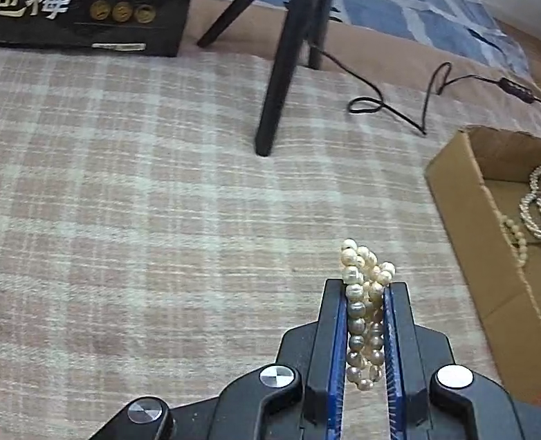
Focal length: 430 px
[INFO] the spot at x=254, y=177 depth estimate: 31.4 cm
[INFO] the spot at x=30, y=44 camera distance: 30.6 cm
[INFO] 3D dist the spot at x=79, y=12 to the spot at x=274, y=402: 33.7 cm
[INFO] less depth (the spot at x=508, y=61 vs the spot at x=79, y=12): the spot at x=79, y=12
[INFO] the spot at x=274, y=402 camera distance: 7.6 cm
